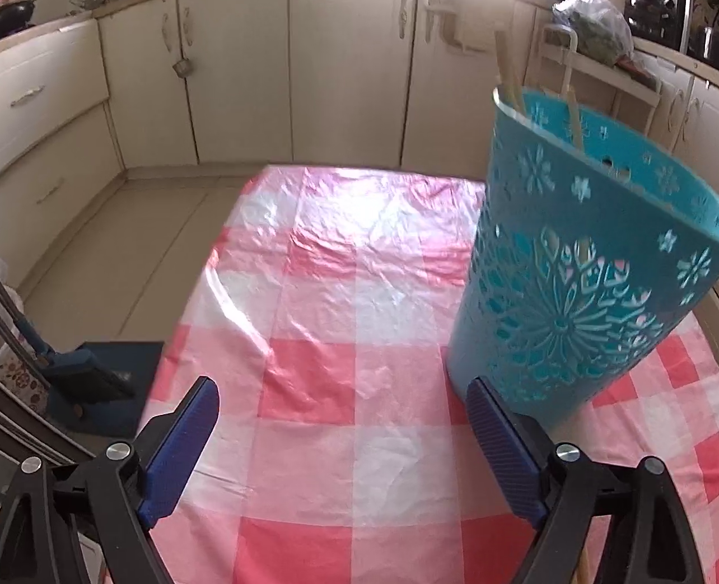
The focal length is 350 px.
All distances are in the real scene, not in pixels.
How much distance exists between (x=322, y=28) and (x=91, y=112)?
0.85m

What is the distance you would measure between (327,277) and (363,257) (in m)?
0.04

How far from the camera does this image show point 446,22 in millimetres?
725

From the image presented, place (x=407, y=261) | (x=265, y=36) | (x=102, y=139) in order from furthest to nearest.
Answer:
(x=102, y=139) > (x=265, y=36) > (x=407, y=261)

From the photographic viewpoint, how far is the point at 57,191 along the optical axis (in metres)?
0.77

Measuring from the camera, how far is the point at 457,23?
0.67 m

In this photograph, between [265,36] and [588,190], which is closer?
[588,190]

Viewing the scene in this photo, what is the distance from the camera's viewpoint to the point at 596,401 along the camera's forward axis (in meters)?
0.19

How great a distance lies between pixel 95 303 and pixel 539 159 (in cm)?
101.4

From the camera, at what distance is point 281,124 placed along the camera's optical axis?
40.38 inches

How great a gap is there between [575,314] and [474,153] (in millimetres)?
1106

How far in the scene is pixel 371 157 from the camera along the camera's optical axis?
3.641 feet

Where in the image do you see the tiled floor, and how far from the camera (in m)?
(119,237), 0.925 m

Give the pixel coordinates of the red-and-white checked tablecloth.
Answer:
(343, 349)

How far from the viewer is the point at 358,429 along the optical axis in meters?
0.18

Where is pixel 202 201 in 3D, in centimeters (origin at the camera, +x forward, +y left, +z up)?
(107.6, 53.8, 31.4)

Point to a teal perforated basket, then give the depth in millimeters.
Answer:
(584,282), 94 millimeters

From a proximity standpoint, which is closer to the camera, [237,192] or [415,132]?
[415,132]

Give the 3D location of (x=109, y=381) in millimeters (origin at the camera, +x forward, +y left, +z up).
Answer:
(414, 380, -139)

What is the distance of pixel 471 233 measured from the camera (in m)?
0.31
